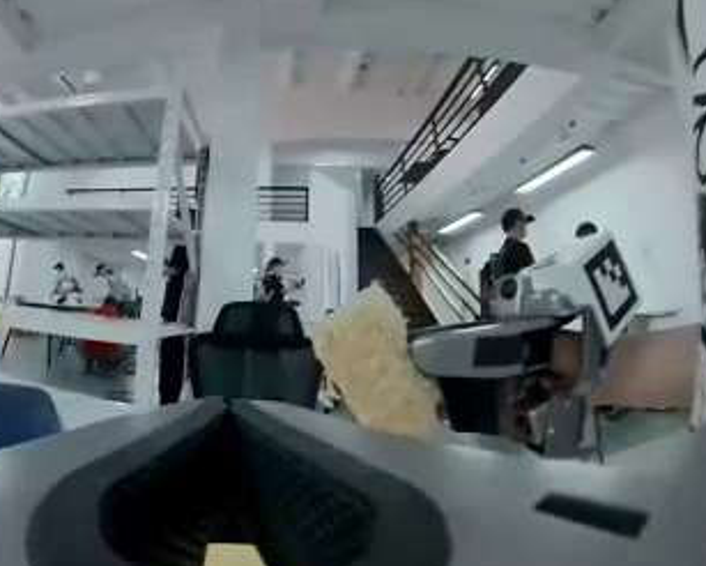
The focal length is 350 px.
Operator: In terms of depth, which comes first from the camera: the sponge located at (373,360) or point (12,314)? Tell me briefly.
Robot: The sponge located at (373,360) is nearer.
Operator: Do you think point (111,31) or point (141,327) is closer to the camera? Tell me briefly.
Robot: That's point (141,327).
Operator: Tell me which of point (279,194) and point (403,40) is more distant from the lens. Tell me briefly.
Robot: My answer is point (279,194).
Operator: Which sits further from the lens, point (325,116) or point (8,208)? Tell me briefly.
Robot: Point (325,116) lies farther out.
Operator: What's the 3D distance the sponge located at (373,360) to point (279,194)? Tell me briefly.
Robot: The distance is about 675.9cm.
